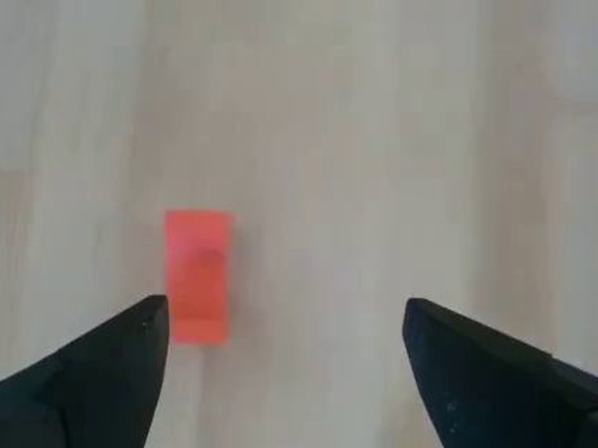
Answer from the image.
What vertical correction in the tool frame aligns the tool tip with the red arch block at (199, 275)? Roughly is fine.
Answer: Down 3 cm
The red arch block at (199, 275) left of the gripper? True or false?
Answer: True
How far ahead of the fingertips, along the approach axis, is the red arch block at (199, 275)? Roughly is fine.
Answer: 9 cm
